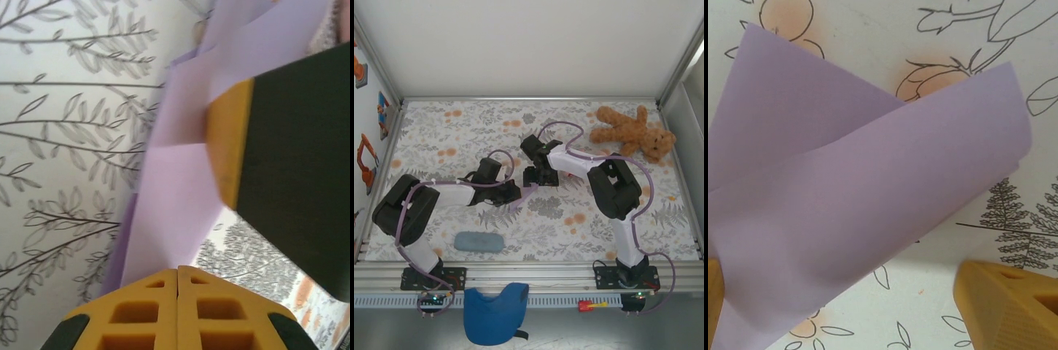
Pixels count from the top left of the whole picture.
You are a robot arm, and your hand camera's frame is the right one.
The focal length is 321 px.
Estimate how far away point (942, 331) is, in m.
0.098
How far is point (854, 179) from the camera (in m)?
0.078
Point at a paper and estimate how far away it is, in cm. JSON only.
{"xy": [848, 200], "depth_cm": 7.9}
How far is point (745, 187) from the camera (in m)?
0.085
